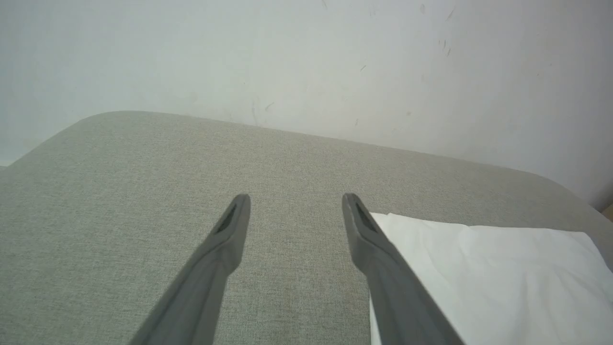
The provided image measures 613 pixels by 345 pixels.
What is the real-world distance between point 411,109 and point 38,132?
3.226 ft

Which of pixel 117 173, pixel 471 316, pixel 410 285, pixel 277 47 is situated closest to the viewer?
pixel 410 285

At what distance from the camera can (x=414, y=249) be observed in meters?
0.25

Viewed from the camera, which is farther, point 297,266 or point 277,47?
point 277,47

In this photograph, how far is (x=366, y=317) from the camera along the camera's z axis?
195 millimetres

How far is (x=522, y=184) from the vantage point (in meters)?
0.47

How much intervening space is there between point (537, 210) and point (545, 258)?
13.8 centimetres

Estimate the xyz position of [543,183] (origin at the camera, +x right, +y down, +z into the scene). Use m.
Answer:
(0.539, 0.039, 0.517)

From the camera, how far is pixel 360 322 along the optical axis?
19.1 centimetres

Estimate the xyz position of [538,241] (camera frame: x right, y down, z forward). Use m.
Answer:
(0.314, 0.102, 0.307)

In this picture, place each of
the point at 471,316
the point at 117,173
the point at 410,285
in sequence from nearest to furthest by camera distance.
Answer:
the point at 410,285 < the point at 471,316 < the point at 117,173

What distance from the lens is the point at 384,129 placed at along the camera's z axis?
2.067 feet

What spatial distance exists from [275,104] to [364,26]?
0.847ft

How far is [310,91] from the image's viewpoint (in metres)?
0.56

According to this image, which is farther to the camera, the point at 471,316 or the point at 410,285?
the point at 471,316

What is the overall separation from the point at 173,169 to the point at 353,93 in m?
0.43

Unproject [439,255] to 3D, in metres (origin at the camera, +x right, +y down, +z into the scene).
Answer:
(0.145, 0.097, 0.253)

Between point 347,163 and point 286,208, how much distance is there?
0.504ft

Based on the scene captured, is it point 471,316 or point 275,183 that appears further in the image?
point 275,183

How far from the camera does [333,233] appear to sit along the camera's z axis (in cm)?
25.3

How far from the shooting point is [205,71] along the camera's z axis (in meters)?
0.53

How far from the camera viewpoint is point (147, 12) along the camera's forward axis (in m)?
0.46

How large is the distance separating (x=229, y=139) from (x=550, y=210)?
1.855ft
